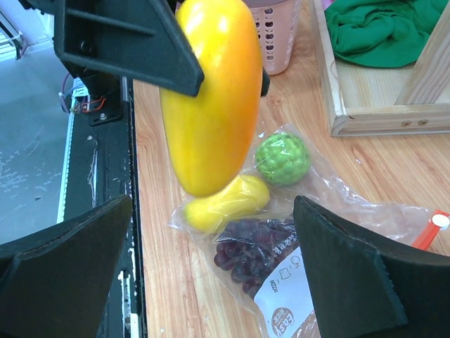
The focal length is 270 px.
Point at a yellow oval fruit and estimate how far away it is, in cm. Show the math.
Position in the image: (209, 127)
Opposite edges: (160, 90), (259, 103)
Span in the image = sqrt((259 - 160)^2 + (103 - 90)^2) = 100 px
Real span: about 5.6 cm
Distance from the camera = focal length * real span / span in the image = 270 * 5.6 / 100 = 15.1 cm
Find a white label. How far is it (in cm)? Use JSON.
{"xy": [283, 299], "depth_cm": 26.9}
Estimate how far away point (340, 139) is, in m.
0.449
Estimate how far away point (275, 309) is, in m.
0.266
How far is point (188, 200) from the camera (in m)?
0.433
